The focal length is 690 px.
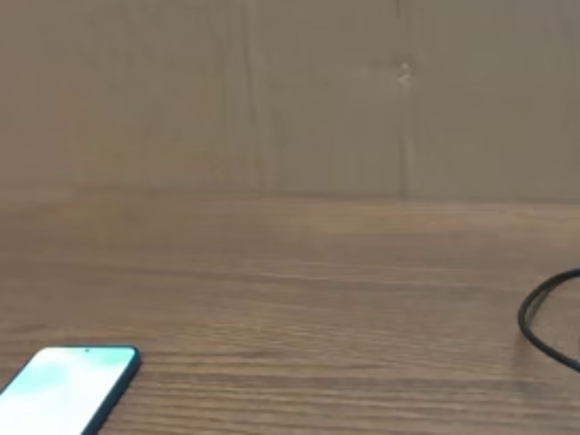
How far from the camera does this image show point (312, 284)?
0.524 meters

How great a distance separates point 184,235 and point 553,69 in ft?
1.153

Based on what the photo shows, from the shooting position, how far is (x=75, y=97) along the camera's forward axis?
759 mm

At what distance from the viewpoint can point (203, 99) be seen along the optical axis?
70.0 centimetres

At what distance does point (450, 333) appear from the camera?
1.447ft

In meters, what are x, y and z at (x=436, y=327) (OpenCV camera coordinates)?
(0.097, 0.072, 0.451)

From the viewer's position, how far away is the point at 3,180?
0.847 m

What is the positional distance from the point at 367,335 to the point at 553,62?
28.4cm

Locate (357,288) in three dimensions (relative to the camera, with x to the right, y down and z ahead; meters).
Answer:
(0.050, 0.053, 0.509)

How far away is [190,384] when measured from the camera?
432mm

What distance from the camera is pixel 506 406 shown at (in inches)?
14.68

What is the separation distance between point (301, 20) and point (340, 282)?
25.4 cm

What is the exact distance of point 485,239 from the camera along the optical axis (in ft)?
1.814

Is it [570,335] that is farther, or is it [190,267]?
[190,267]

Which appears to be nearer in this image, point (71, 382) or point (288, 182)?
point (71, 382)

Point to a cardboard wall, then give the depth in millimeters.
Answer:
[391, 20], 600 millimeters

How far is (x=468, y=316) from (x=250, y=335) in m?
0.147

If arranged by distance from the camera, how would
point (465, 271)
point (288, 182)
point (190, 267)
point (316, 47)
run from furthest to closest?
point (288, 182) → point (316, 47) → point (190, 267) → point (465, 271)

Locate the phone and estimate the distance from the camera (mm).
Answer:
[52,421], 406 mm
